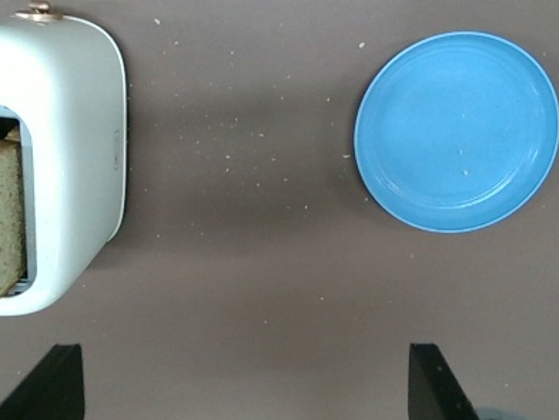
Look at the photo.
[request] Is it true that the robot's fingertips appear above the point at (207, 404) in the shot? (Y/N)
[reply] Y.
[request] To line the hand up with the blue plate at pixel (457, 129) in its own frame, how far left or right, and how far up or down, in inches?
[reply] Move 7.2 inches to the right and 1.8 inches up.
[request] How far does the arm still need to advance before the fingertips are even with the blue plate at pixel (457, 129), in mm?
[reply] Around 387 millimetres forward.
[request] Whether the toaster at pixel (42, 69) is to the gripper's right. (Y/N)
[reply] N
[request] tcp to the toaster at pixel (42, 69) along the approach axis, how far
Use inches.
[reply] 9.0 inches or so.
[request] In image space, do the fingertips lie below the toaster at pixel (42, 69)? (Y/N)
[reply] Y.
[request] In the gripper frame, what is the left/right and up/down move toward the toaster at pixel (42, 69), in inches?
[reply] The in-plane displacement from the gripper axis to the toaster at pixel (42, 69) amounts to 6.2 inches to the left and 3.8 inches up.
